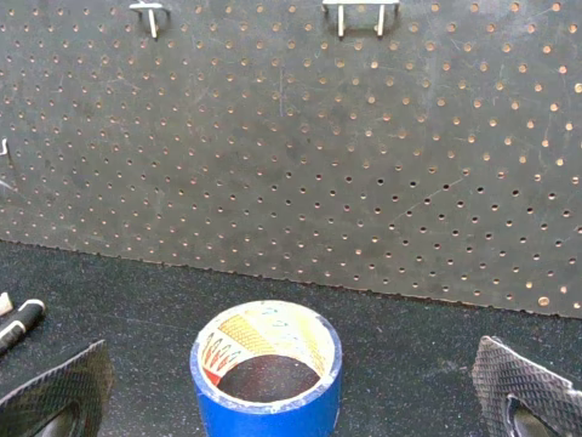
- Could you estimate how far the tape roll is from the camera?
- 291 millimeters
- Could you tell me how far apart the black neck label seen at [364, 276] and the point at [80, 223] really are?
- I'd need a view that shows the black neck label, and this one doesn't.
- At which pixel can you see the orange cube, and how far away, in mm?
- I don't see an orange cube.
